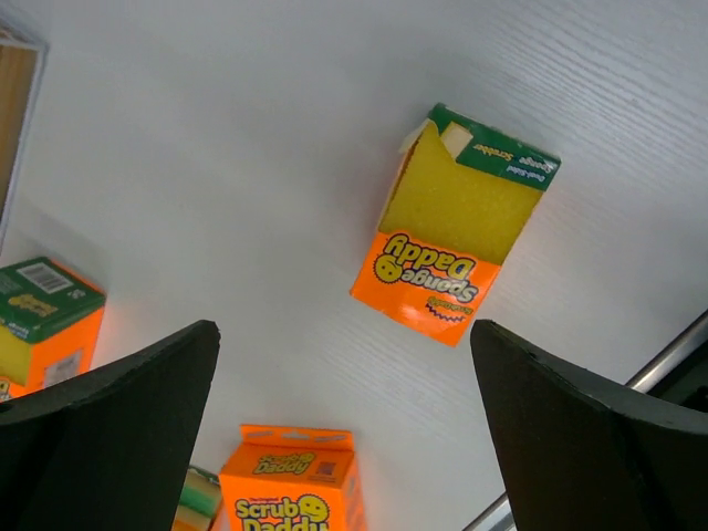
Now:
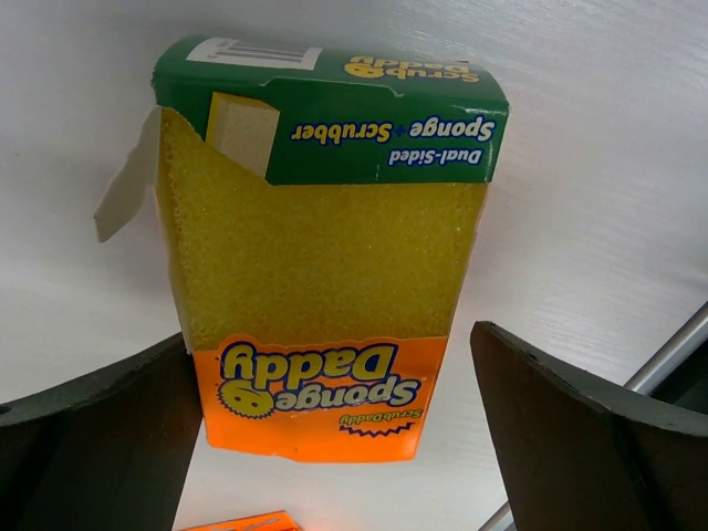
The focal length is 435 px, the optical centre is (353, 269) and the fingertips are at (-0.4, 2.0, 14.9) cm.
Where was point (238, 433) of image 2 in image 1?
[370, 289]
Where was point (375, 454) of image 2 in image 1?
[435, 332]
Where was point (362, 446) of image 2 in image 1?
[431, 323]
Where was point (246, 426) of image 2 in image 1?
[377, 286]
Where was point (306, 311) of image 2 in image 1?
[441, 229]
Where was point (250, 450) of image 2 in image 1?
[370, 303]
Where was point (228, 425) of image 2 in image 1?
[368, 283]
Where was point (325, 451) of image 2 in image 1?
[410, 318]
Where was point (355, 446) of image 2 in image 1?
[428, 321]
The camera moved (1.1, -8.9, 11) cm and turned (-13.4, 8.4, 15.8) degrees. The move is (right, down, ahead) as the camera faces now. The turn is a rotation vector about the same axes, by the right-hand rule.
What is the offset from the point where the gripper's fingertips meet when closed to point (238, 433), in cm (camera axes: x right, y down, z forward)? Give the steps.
Match in image 1: (370, 289)
Lens distortion: small
Without the rotation = (370, 289) rotated by (13.4, -8.4, -15.8) degrees = (297, 191)
Shift in y = 191 − 433 = -242 px
Pixels from centre = 191 − 269 = -78 px
Depth = (focal length × move down − pixels from centre × move ahead) / shift = (435 × (-8.9) − (-78) × 11) / (-242) = (-3871.5 − (-858)) / (-242) = -3013.5 / (-242) = 12.5 cm
Right of the camera = (x − centre x) × depth / focal length = (238 − 353) × 12.5 / 435 = -3.3 cm
Down from the camera = (y − centre y) × depth / focal length = (433 − 269) × 12.5 / 435 = 4.7 cm
From the fingertips = (right, down, depth) − fingertips = (-3.3, 4.7, 12.5) − (-0.4, 2.0, 14.9) = (-2.9, 2.7, -2.4) cm
Is that point where the fingertips would close? maybe
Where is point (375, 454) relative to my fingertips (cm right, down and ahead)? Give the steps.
Match in image 1: (435, 332)
Lens distortion: small
Without the rotation = (435, 332) rotated by (13.4, -8.4, -15.8) degrees = (371, 215)
Shift in y = 215 − 454 = -239 px
Pixels from centre = 215 − 269 = -54 px
Depth = (focal length × move down − pixels from centre × move ahead) / shift = (435 × (-8.9) − (-54) × 11) / (-239) = (-3871.5 − (-594)) / (-239) = -3277.5 / (-239) = 13.7 cm
Right of the camera = (x − centre x) × depth / focal length = (375 − 353) × 13.7 / 435 = 0.7 cm
Down from the camera = (y − centre y) × depth / focal length = (454 − 269) × 13.7 / 435 = 5.8 cm
From the fingertips = (right, down, depth) − fingertips = (0.7, 5.8, 13.7) − (-0.4, 2.0, 14.9) = (1.1, 3.8, -1.2) cm
Is that point where the fingertips would close? maybe
